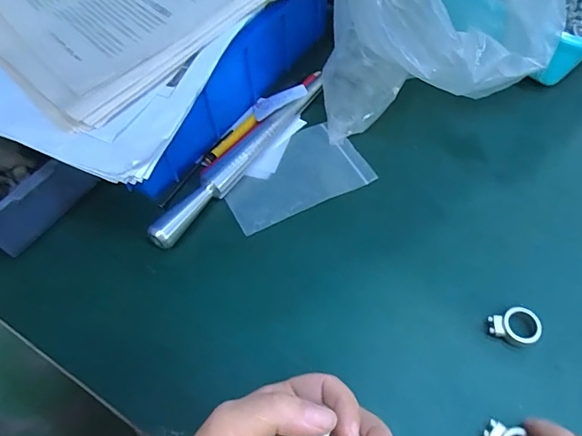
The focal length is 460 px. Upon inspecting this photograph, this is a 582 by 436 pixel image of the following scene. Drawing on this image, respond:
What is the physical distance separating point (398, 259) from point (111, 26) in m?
0.274

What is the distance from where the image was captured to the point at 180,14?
1.120 ft

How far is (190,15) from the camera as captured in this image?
0.338m

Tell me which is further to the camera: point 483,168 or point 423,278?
point 483,168

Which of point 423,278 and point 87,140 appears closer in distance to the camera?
point 87,140

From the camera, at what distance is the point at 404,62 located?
32.7 cm

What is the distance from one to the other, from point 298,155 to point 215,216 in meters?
0.093

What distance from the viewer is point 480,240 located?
0.355m

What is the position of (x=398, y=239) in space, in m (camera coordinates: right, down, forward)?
(0.085, 0.017, 0.354)

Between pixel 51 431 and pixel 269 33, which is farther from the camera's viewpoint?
pixel 51 431

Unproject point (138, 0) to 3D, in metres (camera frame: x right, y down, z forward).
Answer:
(-0.115, -0.166, 0.355)

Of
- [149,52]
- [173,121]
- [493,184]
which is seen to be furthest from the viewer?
[493,184]

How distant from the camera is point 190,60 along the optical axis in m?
0.323

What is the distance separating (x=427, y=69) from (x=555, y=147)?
175mm

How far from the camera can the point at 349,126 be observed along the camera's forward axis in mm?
412

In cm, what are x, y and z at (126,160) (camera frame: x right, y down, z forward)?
(-10.0, -3.5, 28.4)

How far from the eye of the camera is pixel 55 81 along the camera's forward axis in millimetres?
318

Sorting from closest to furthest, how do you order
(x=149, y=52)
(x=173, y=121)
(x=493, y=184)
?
1. (x=173, y=121)
2. (x=149, y=52)
3. (x=493, y=184)

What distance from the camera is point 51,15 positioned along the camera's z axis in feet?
1.162

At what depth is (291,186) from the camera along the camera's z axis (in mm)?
388

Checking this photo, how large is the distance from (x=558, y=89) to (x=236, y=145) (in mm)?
332

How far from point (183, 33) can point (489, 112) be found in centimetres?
28.8

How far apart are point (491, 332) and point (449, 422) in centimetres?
6.9
